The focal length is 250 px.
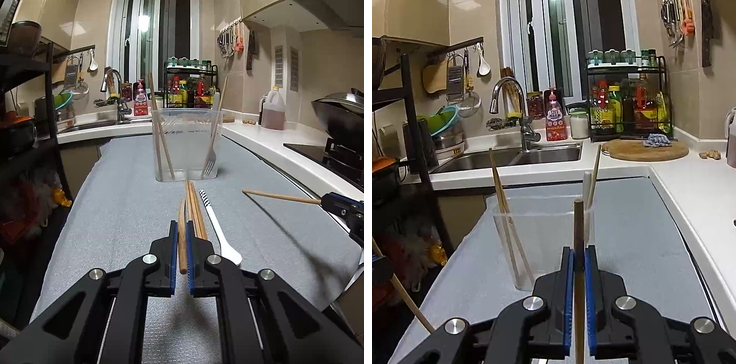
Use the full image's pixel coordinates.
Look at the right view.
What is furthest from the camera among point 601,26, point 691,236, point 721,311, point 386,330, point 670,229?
point 601,26

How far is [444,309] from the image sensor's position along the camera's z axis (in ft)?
1.207

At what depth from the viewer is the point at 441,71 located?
1310 millimetres

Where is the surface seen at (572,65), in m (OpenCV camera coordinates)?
(0.094, -0.662, 1.324)

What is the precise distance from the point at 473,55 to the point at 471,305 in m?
1.337

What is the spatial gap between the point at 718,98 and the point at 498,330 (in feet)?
3.248

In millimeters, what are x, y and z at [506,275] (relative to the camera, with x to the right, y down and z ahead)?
(-91, 175, 447)

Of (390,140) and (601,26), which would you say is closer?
(390,140)

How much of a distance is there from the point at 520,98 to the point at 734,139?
0.953 meters

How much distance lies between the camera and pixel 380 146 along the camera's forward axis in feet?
3.307

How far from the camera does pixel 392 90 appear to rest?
2.216ft

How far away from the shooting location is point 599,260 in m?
0.458

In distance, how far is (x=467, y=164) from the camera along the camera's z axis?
1.175 meters

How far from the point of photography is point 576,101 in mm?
1390

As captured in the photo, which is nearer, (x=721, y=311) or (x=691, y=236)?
(x=721, y=311)

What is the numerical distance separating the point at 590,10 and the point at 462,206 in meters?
1.232

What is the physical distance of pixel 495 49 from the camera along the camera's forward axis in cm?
126.0
